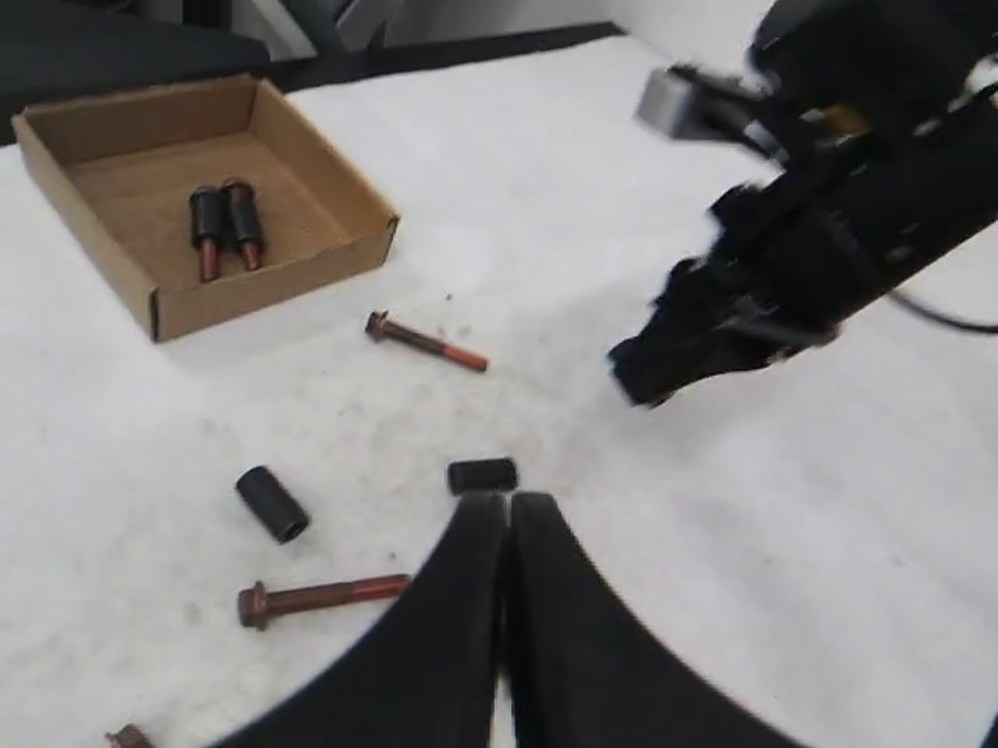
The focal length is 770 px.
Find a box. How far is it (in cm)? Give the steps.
Pixel: (119, 162)
Edges: (73, 233), (328, 143)
Apparent size = sqrt((328 - 73)^2 + (233 - 143)^2) = 270 px
Real size: about 15.6 cm
Depth = focal length * real size / apparent size = 770 * 15.6 / 270 = 44.5 cm
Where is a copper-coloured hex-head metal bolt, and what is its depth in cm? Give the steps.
Pixel: (379, 328)
Edges: (369, 322), (482, 357)
Apparent size = sqrt((482 - 369)^2 + (357 - 322)^2) = 118 px
Real size: about 6.9 cm
Depth = focal length * real size / apparent size = 770 * 6.9 / 118 = 45.0 cm
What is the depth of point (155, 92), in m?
0.476
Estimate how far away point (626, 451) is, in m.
0.447
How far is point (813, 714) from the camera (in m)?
0.369
